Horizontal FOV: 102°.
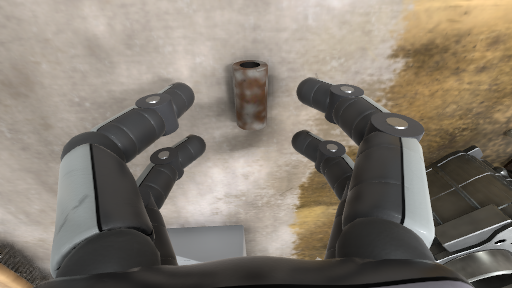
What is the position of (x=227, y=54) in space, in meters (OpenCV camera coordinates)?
(-0.021, -0.067, 0.155)

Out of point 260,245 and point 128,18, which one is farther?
point 260,245

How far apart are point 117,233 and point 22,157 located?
25.7 centimetres

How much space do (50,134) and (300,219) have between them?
0.293 metres

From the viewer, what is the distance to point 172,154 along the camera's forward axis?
12.4cm

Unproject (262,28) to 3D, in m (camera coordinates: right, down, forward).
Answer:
(0.005, -0.081, 0.146)

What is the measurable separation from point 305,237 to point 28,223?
37.8 centimetres

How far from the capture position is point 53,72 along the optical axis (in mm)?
158

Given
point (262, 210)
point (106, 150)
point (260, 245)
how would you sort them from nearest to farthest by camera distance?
1. point (106, 150)
2. point (262, 210)
3. point (260, 245)

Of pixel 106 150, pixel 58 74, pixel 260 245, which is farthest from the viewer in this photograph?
pixel 260 245

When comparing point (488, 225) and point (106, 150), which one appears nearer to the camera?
point (106, 150)

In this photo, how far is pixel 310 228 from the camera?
0.305 m

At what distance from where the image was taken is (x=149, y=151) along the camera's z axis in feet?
0.679

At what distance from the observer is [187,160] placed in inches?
5.13

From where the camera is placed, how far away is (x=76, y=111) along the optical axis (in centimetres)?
17.8

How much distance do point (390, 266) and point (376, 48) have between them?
0.168 meters

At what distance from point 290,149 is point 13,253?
42.8cm

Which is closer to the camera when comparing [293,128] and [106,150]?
[106,150]

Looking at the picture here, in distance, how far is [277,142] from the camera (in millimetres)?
207

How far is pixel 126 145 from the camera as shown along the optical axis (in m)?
0.080

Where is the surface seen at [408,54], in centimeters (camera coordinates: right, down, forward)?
(11.8, -6.9, 16.0)

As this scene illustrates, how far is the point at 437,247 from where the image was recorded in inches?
8.09

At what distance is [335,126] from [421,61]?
0.081 meters
